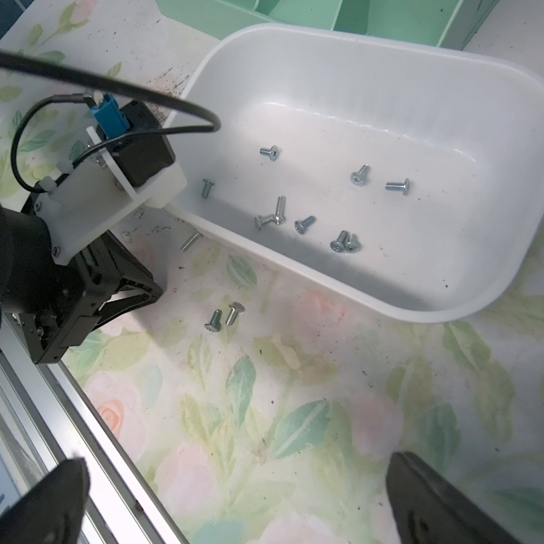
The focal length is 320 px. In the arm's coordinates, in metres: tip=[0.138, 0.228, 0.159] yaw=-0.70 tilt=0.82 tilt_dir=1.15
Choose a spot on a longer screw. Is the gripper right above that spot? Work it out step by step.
Longer screw: at (394, 186)
Going straight down, the gripper lands at: (289, 427)
Error right in the picture ~ 0.092 m
Error up in the picture ~ 0.167 m
Picture right, in the arm's axes = (cos(yaw), sin(yaw)) = (cos(-0.70), sin(-0.70)) = (0.765, -0.644)
Picture up, in the arm's axes = (-sin(yaw), cos(yaw)) = (0.644, 0.765)
Move = error right * picture right + error up * picture up = 0.092 * (0.765, -0.644) + 0.167 * (0.644, 0.765) = (0.178, 0.069) m
New position = tip + move = (0.138, 0.228) + (0.178, 0.069) = (0.316, 0.297) m
Distance to move = sqrt(0.178**2 + 0.069**2) = 0.191 m
Lined up (within 0.02 m)? 0.191 >= 0.02, so no
